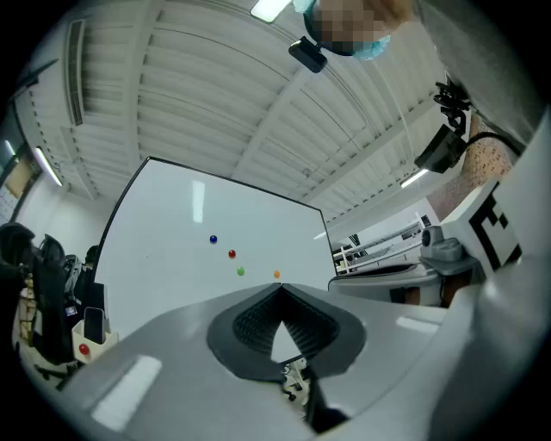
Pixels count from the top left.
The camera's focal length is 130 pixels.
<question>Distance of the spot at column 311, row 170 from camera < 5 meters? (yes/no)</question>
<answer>Yes.</answer>
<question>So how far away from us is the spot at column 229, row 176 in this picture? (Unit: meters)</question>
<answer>It's 2.051 meters away.</answer>
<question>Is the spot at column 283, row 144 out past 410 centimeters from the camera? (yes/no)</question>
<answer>No.</answer>
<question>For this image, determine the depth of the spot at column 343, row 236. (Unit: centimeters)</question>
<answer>Approximately 389.0 centimeters.</answer>
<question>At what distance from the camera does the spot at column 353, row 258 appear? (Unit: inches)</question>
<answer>129.7 inches from the camera.</answer>
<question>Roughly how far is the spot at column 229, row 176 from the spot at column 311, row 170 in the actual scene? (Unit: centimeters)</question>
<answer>Looks like 138.8 centimeters.</answer>
